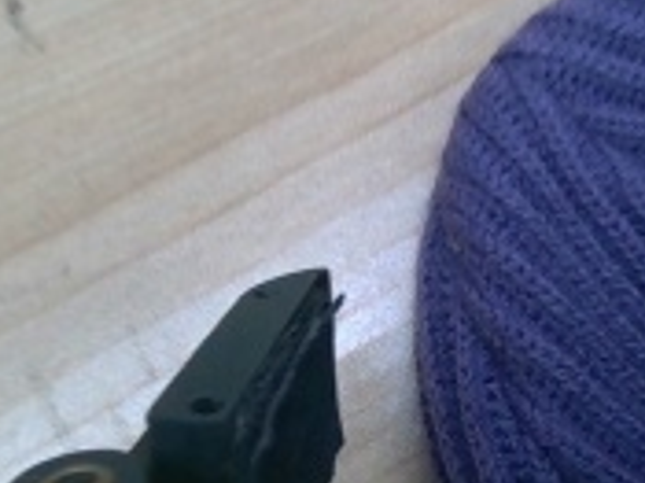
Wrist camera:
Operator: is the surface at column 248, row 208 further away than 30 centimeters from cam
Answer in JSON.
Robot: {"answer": false}
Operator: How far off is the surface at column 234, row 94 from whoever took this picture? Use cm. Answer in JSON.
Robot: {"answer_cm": 14.7}
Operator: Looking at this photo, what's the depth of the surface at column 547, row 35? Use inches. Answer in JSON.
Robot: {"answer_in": 4.5}
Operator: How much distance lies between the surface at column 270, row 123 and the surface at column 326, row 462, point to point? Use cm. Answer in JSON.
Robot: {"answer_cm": 7.0}
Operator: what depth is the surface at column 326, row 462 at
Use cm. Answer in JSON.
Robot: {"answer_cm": 9.3}
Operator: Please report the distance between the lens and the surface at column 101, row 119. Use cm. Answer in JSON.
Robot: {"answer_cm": 14.8}
